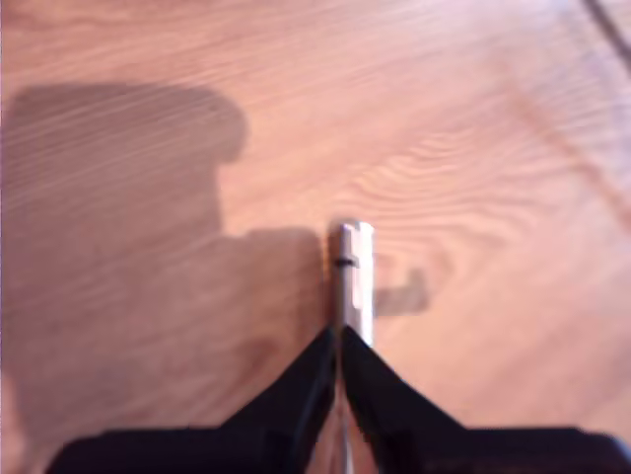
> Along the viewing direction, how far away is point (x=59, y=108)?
17.6 cm
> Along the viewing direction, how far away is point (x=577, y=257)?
22.7 cm
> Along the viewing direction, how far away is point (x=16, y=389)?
16.3 cm
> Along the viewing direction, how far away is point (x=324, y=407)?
10.5 cm
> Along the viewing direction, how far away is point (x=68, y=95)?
17.7 cm
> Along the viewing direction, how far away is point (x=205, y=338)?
18.0 cm
